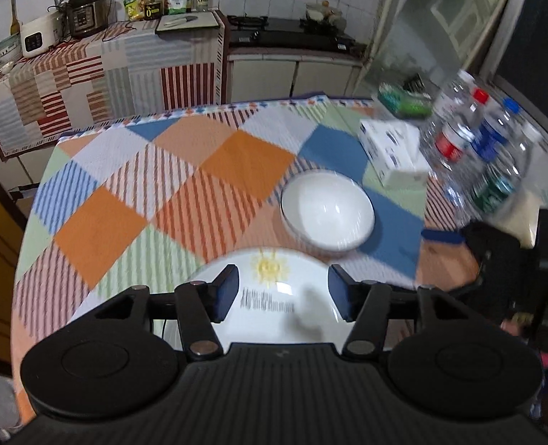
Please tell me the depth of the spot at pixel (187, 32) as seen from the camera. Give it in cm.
about 86.6 centimeters
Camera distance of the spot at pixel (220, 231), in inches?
about 13.7 inches
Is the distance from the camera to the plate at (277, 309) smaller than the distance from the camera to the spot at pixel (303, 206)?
yes
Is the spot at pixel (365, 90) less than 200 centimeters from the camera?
yes
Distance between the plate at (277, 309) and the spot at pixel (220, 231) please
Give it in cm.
about 13.3 centimeters
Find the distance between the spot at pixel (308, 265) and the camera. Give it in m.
about 0.279 meters
